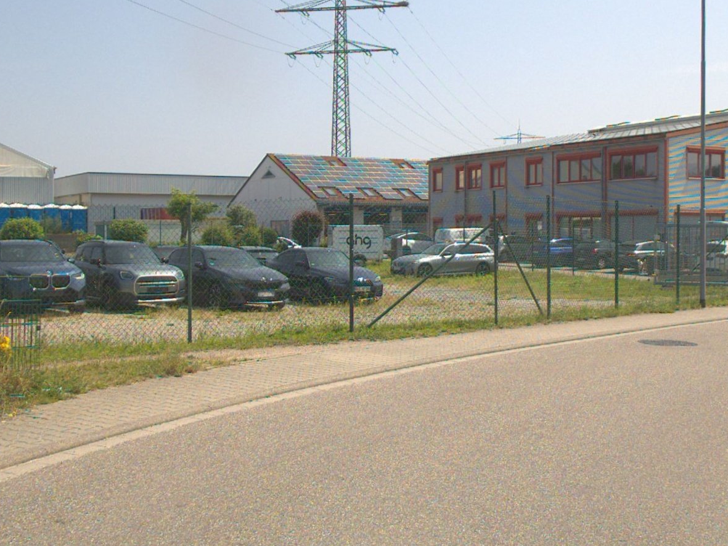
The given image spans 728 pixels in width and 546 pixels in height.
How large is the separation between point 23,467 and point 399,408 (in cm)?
348

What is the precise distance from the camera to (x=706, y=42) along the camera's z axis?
68.7 ft

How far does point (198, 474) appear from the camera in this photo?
6544 millimetres

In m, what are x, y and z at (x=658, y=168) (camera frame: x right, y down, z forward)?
(15.59, -5.27, 52.11)

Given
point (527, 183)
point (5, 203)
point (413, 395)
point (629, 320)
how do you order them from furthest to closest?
1. point (5, 203)
2. point (527, 183)
3. point (629, 320)
4. point (413, 395)

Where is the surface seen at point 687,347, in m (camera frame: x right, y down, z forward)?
(4.56, 1.01, 13.93)

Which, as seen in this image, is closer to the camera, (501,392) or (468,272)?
(501,392)

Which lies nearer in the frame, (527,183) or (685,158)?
(685,158)

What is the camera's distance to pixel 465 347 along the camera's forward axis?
43.2 feet

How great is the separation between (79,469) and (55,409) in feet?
6.52

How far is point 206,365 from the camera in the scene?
11.0 metres

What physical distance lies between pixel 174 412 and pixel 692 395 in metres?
5.11

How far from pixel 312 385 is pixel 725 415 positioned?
12.9 ft

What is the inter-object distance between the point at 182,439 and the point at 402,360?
4.65 metres

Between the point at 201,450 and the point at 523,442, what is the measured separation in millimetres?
2393

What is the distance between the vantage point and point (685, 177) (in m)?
52.3

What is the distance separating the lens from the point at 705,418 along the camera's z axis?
8.76 meters

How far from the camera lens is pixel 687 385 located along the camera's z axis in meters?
10.6

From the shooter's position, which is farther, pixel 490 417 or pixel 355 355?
pixel 355 355

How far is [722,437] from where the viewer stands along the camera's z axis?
7.95 metres

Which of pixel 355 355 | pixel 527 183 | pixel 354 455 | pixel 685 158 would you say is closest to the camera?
pixel 354 455

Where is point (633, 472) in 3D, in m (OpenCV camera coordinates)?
(1.83, 1.29, 6.73)

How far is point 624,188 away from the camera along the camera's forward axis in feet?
178
